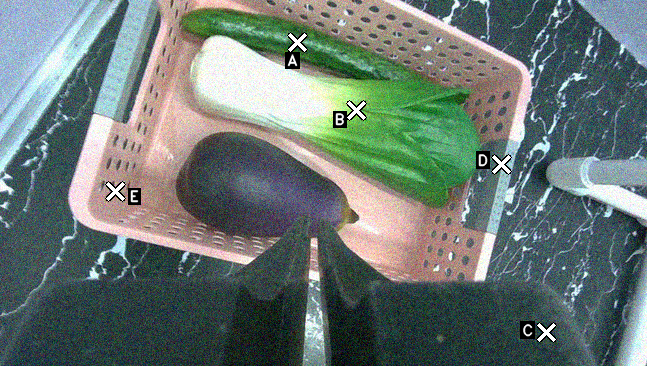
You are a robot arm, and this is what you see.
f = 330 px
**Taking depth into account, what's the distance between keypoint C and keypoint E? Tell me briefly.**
roughly 9.9 inches

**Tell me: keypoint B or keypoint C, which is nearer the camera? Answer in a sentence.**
Pretty sure it's keypoint C.

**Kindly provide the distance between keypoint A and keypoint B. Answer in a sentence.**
They're about 3.2 inches apart.

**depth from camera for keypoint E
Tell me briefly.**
About 8.8 inches from the camera.

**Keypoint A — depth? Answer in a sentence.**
I'd estimate 10.8 inches.

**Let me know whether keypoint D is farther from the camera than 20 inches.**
No.

